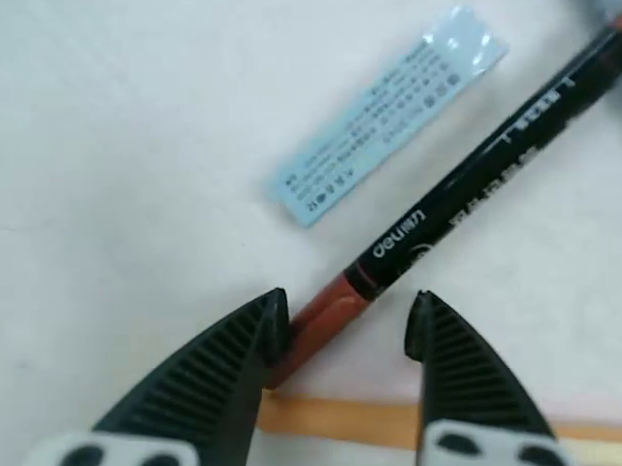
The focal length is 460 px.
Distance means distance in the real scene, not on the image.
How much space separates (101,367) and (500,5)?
170 millimetres

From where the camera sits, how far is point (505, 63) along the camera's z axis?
0.394 feet

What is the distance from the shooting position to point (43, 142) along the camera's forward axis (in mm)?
164

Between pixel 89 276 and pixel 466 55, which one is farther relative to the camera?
pixel 89 276

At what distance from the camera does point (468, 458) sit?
7.2 cm

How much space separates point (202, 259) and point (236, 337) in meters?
0.048

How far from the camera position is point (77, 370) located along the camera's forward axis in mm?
171

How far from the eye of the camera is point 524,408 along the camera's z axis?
3.24 inches

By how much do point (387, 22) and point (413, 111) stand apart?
27mm

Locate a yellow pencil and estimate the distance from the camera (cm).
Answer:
(394, 421), 13.7 cm

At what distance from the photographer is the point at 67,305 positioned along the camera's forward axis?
169mm

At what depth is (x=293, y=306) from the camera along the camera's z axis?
14.4cm

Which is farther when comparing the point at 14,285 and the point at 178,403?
the point at 14,285

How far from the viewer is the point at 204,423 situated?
0.087 metres

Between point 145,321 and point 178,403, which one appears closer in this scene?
point 178,403

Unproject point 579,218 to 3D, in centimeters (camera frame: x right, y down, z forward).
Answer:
(7.0, -0.4, 12.0)

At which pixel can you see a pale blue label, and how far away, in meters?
[390, 112], 0.124 meters

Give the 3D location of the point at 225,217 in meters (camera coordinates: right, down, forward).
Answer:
(-0.027, -0.005, 0.149)

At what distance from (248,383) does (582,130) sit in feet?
0.337

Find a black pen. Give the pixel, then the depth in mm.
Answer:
[466, 185], 101 mm
